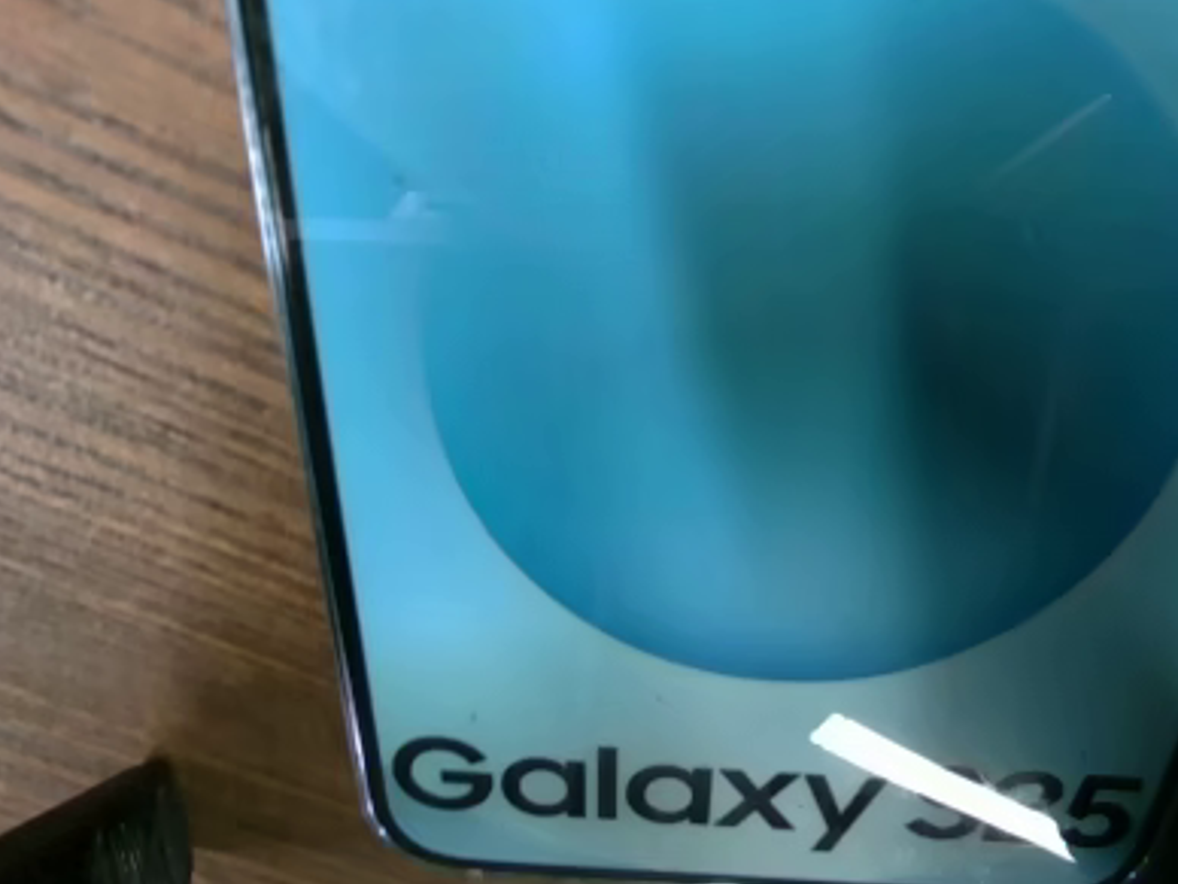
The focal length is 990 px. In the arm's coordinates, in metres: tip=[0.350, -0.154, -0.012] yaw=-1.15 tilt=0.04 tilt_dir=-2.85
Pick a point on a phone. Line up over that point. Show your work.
Phone: at (833, 244)
Where the gripper would land: (665, 821)
Offset right in the picture ≈ 0.010 m
Offset up in the picture ≈ 0.059 m
Picture right, in the arm's axes = (cos(yaw), sin(yaw)) = (cos(-1.15), sin(-1.15)) = (0.408, -0.913)
Picture up, in the arm's axes = (-sin(yaw), cos(yaw)) = (0.913, 0.408)
Move = offset right × picture right + offset up × picture up = 0.010 × (0.408, -0.913) + 0.059 × (0.913, 0.408) = (0.058, 0.015) m
Target = tip + move = (0.350, -0.154) + (0.058, 0.015) = (0.408, -0.139) m
Distance to move = √(0.058² + 0.015²) = 0.060 m
Lined up before moving (within 0.02 m)? 0.060 ≥ 0.02, so no
